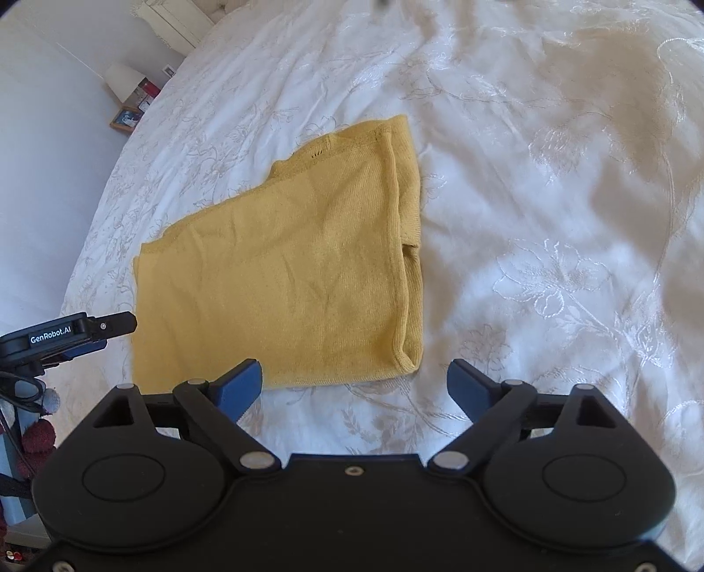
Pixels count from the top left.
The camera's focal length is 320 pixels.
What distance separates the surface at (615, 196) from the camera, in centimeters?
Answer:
17.0 centimeters
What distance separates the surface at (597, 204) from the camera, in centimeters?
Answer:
17.9 centimeters
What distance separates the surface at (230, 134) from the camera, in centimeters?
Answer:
46.9 centimeters
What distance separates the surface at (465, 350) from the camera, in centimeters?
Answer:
19.1 centimeters
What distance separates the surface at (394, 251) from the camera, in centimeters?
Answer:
24.2 centimeters
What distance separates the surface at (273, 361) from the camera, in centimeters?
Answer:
26.2 centimeters
